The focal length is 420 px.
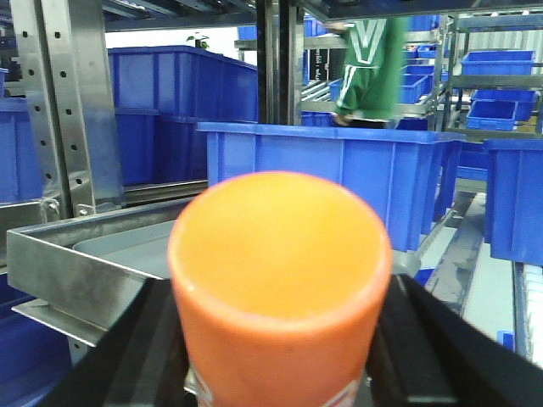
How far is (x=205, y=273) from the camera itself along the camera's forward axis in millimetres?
79

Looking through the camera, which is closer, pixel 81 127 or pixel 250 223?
pixel 250 223

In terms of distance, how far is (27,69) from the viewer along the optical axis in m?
0.580

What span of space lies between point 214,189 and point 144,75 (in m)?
0.964

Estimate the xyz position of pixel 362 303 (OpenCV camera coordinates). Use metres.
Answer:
(0.016, 0.020, 0.076)

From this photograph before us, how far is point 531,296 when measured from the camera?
49.3 centimetres

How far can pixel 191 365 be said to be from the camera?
0.096 m

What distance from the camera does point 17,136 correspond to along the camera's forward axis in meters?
0.716

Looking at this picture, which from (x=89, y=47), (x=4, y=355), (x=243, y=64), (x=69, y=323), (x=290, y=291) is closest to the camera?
(x=290, y=291)

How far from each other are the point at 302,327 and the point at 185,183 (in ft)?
3.067

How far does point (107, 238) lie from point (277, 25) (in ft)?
2.080

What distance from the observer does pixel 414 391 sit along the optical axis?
0.075m

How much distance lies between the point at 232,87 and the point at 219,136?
0.505 metres

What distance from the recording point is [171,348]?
0.086 m

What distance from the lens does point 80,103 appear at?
0.573 meters

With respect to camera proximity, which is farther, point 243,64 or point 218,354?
point 243,64

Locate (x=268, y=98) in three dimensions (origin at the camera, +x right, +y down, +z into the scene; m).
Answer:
(-0.006, -0.212, 0.974)

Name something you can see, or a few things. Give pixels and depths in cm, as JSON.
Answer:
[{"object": "steel frame rail", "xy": [76, 271], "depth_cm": 46.5}, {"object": "orange capacitor", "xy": [280, 254], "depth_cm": 8.2}, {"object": "blue bin", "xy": [331, 170], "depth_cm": 56.9}]
